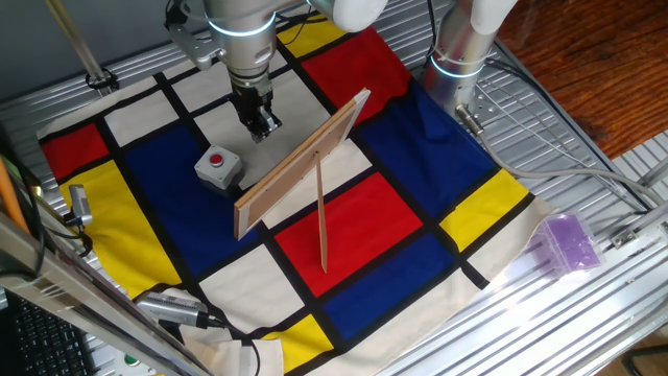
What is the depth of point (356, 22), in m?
0.649
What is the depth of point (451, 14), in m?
0.977
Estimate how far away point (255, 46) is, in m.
0.708
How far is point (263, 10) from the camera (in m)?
0.666
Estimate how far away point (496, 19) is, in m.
0.938
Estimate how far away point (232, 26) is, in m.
0.667
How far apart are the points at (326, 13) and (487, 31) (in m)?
0.452
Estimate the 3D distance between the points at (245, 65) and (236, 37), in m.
0.050
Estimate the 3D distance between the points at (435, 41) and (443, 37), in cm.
4.0
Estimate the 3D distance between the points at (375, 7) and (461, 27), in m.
0.379
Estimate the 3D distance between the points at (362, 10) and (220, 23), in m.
0.198
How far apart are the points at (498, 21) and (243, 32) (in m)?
0.540
